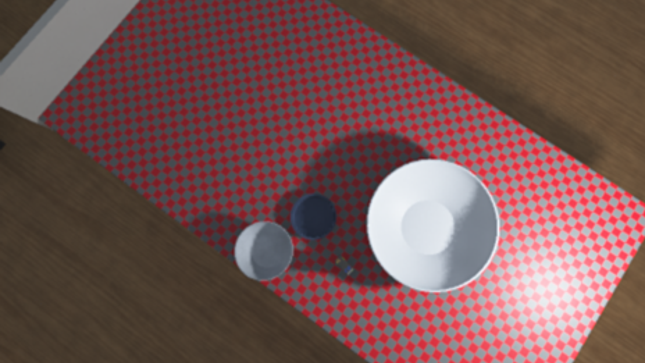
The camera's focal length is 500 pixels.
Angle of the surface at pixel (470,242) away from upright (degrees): 50
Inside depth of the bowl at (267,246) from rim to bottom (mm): 43
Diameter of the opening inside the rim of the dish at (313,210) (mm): 86
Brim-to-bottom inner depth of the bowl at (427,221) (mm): 75
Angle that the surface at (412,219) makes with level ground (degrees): 0
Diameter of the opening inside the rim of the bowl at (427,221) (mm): 250
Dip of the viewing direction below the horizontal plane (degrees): 79
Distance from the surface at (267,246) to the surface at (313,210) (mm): 119
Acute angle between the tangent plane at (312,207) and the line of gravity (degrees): 89
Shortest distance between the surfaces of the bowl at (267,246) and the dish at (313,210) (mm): 21
